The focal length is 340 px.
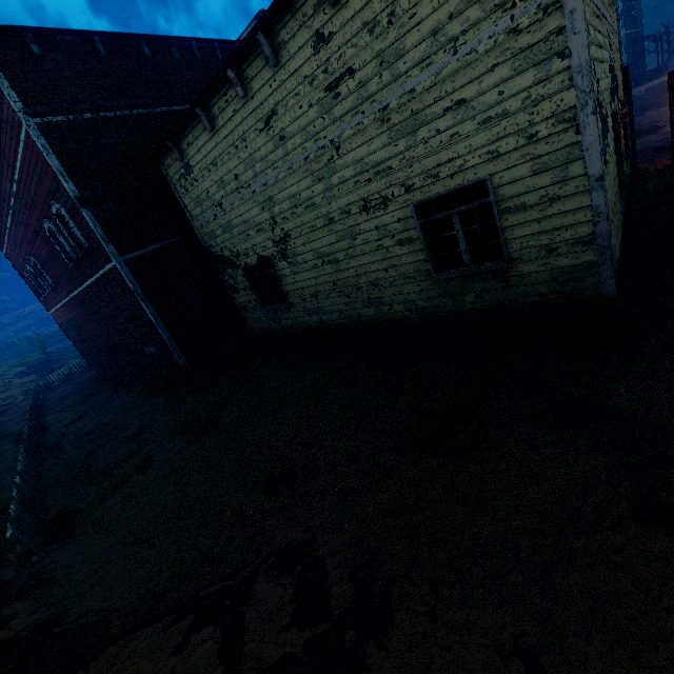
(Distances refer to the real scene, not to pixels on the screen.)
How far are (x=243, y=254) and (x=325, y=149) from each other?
436cm

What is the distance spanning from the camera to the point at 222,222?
9.77m

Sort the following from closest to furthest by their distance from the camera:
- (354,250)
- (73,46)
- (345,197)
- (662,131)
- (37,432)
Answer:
(345,197)
(354,250)
(73,46)
(37,432)
(662,131)

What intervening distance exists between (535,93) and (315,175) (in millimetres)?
4076

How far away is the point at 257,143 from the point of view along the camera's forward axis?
758 cm

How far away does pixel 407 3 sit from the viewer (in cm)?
477

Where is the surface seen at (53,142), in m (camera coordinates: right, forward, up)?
(-7.94, 9.43, 5.44)

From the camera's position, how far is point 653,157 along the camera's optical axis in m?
16.0

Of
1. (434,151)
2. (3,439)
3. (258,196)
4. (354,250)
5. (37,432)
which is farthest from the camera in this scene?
(3,439)

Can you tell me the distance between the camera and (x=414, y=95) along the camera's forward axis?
529cm

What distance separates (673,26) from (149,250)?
74432mm

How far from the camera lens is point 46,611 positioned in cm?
515

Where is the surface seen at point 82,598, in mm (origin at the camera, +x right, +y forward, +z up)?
(-3997, 5297, -4113)

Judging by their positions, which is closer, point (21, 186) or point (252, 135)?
point (252, 135)

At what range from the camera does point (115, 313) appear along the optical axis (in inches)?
520

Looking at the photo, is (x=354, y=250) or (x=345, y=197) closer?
(x=345, y=197)

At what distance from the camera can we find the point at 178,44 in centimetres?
1211

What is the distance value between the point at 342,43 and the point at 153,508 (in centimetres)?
927

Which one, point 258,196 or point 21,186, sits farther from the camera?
point 21,186

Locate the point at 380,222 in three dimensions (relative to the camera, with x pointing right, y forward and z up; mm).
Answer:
(881, 6793, 2303)

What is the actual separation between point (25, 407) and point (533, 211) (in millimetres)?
31789

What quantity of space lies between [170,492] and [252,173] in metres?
7.47

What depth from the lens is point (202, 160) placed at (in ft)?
29.3
